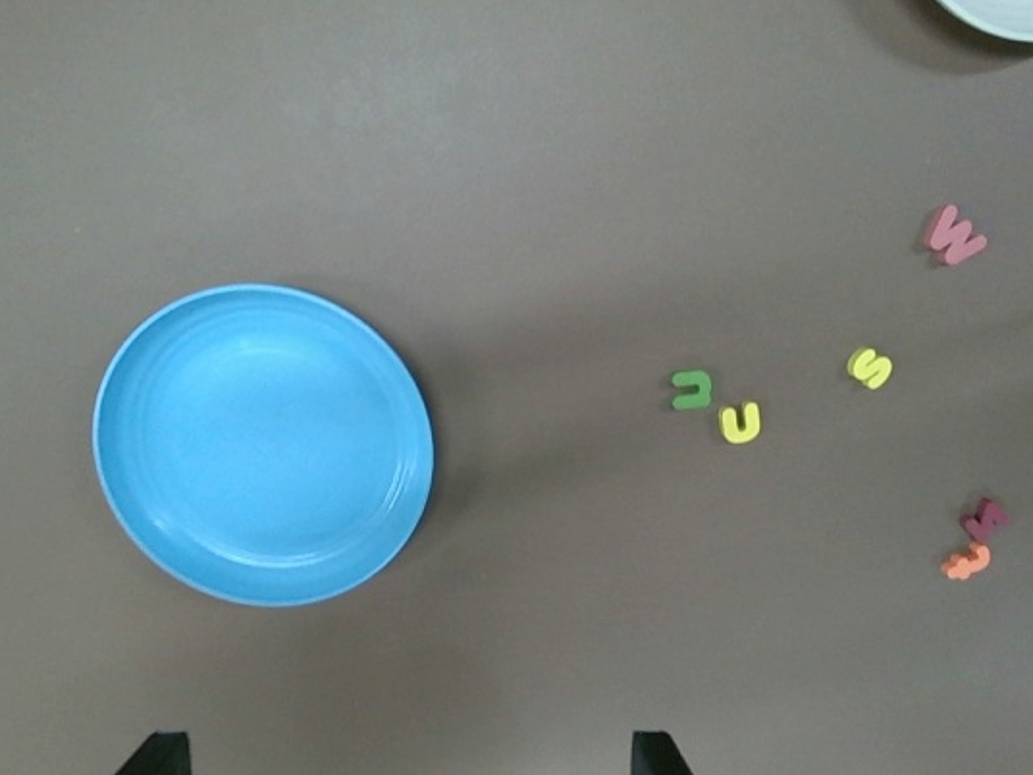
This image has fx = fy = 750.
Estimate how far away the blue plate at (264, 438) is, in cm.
43.4
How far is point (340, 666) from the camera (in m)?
0.511
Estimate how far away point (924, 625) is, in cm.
52.4
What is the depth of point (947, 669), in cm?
53.7
